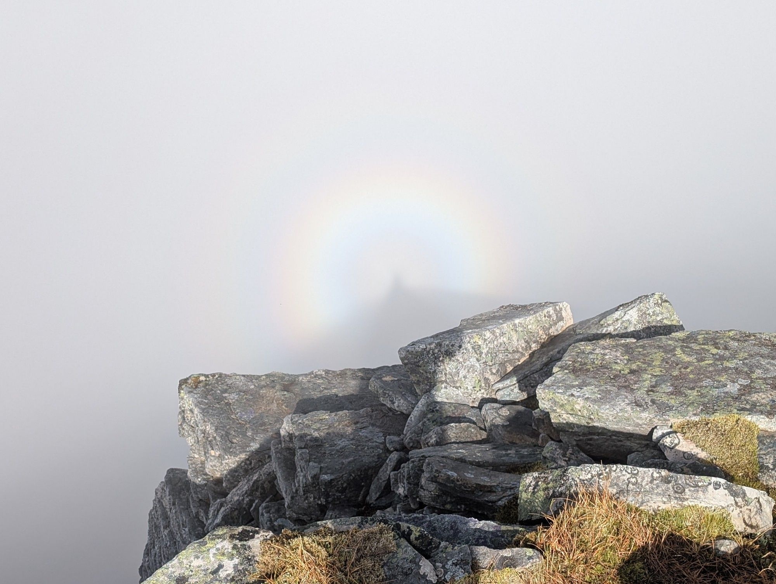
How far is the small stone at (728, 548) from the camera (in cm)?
775.0
